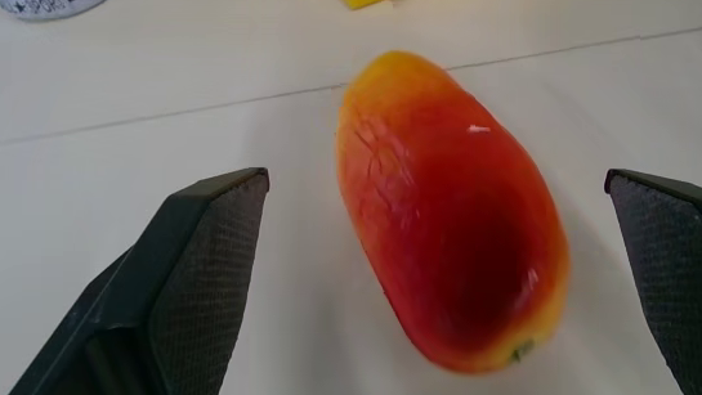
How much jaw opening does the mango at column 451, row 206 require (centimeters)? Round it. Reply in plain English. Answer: The width of the mango at column 451, row 206 is 5 cm.
